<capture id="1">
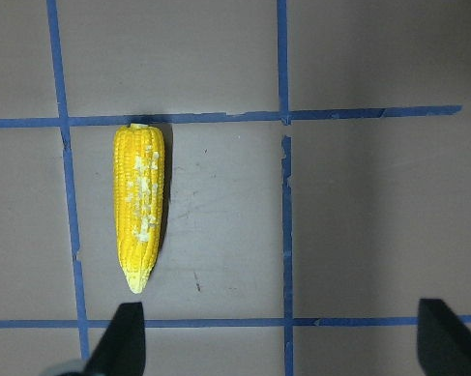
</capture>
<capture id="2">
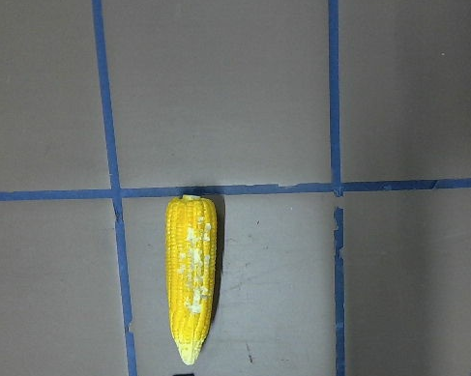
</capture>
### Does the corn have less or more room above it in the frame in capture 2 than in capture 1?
more

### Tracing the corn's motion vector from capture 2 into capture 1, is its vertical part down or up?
up

